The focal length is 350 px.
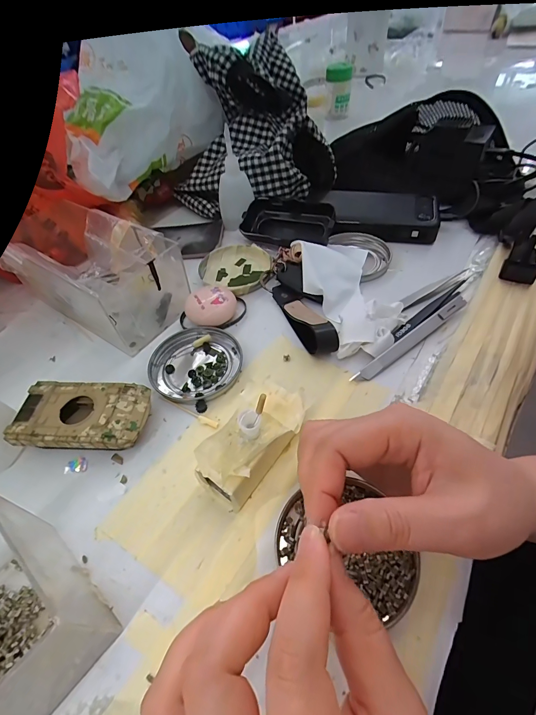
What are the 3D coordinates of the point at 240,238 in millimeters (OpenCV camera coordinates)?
(-34, -146, 422)

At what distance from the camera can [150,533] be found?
8.67 inches

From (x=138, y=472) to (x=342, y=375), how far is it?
0.570 feet

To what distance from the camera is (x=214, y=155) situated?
452mm

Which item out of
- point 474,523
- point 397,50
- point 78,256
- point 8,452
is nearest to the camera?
point 474,523

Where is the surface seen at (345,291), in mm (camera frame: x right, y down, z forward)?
(77, -66, 343)

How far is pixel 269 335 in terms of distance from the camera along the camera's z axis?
1.058ft

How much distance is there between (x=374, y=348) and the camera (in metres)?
0.287

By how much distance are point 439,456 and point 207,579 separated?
148mm

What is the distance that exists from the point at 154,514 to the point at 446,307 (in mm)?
292

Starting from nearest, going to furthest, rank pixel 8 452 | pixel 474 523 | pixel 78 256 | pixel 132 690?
1. pixel 474 523
2. pixel 132 690
3. pixel 8 452
4. pixel 78 256

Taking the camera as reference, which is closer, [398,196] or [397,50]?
[398,196]

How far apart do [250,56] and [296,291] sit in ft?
1.093

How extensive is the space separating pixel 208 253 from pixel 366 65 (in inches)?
32.51

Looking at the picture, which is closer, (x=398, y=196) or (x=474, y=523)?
(x=474, y=523)

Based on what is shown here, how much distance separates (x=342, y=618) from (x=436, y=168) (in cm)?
51.2

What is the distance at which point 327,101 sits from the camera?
697mm

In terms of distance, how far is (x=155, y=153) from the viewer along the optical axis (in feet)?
1.320

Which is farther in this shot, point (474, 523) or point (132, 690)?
point (132, 690)

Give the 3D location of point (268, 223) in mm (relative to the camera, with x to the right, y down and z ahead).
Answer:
(1, -165, 426)

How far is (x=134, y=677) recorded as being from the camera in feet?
0.580

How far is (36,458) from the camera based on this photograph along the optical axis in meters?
0.259

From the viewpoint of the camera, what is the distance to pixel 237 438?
0.221 metres
